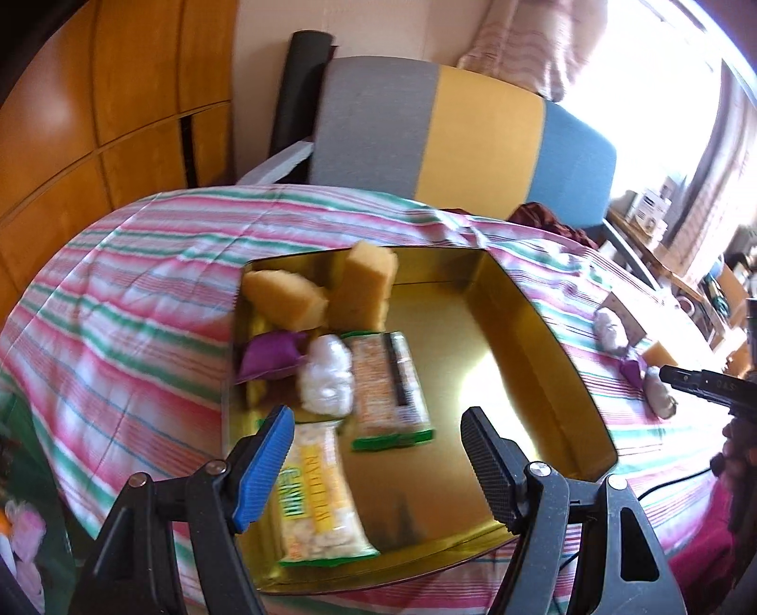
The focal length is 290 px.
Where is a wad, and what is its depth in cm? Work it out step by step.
Position in the image: (327, 379)
Edges: (325, 335), (325, 416)
Size in pixels = 416 - 335 = 81 px
True size: about 6.1 cm
Depth = focal length * true size / size in pixels = 290 * 6.1 / 81 = 21.8 cm
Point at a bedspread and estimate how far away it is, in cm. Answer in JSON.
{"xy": [142, 293], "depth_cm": 28.4}
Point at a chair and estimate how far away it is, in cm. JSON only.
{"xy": [473, 127], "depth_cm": 73.4}
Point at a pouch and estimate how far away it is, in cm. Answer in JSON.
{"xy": [270, 357], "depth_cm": 21.3}
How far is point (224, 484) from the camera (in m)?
0.07
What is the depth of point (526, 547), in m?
0.04
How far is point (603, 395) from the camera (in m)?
0.27
